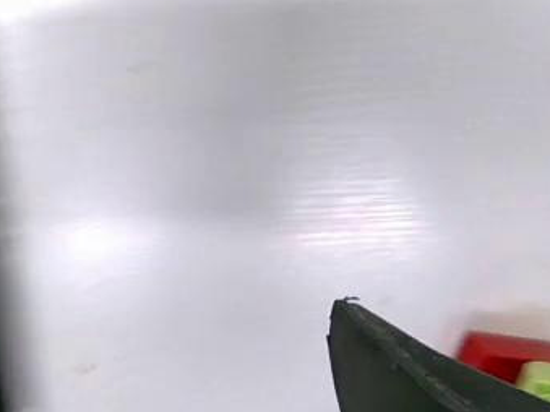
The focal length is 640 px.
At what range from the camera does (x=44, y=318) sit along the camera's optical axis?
30.7 centimetres

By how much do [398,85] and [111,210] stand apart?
144 mm

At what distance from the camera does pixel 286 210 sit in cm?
31.5

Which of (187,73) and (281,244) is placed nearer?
(187,73)

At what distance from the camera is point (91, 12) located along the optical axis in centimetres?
25.9

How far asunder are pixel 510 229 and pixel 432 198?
49mm

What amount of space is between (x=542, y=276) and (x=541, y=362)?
46 mm

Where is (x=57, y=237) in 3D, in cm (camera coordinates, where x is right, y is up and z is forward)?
(-10.3, -1.5, 29.3)

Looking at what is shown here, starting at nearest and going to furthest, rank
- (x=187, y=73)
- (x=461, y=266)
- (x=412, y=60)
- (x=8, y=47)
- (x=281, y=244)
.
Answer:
(x=8, y=47) → (x=187, y=73) → (x=412, y=60) → (x=281, y=244) → (x=461, y=266)

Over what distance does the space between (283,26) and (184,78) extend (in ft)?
0.16

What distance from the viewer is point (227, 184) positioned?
30.3 centimetres

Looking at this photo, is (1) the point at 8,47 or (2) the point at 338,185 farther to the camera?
(2) the point at 338,185

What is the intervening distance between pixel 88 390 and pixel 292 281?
0.408 ft

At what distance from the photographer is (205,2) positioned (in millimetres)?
269

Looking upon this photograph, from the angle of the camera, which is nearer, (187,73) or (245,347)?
(187,73)

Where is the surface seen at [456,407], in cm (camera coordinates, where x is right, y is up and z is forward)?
(2.4, -2.7, 8.6)

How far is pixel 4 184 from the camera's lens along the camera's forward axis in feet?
0.91

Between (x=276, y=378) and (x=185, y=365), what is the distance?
5.2 centimetres

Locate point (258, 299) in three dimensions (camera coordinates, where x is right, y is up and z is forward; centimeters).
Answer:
(-0.9, -4.8, 33.1)

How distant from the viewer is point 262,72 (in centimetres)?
28.6

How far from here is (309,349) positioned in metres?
0.35

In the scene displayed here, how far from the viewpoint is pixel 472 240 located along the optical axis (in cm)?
34.7

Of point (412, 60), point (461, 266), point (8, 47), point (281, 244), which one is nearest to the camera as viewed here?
point (8, 47)
